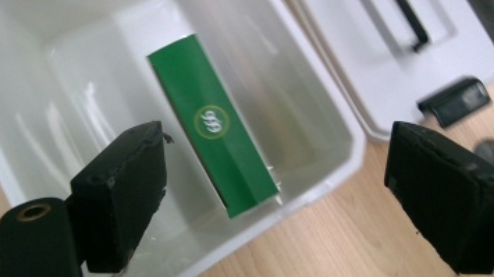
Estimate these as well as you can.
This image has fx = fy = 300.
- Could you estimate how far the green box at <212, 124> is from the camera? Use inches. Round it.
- 6 inches
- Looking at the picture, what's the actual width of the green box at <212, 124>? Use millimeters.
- 26 millimeters
